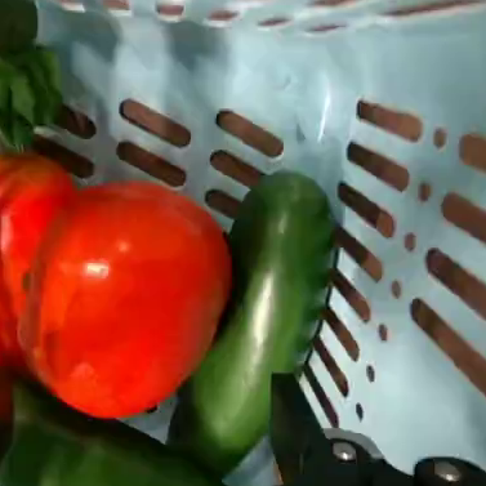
<question>sideways move needed to align with the shopping basket located at <480, 65>?</question>
<answer>Right 8.5cm</answer>
<question>how far away is the shopping basket located at <480, 65> from the camera in this shot</question>
<answer>12.2cm</answer>
<question>What is the up/down distance the TCP must travel in the tool frame to align with the shopping basket located at <480, 65>?</question>
<answer>Up 9.3cm</answer>
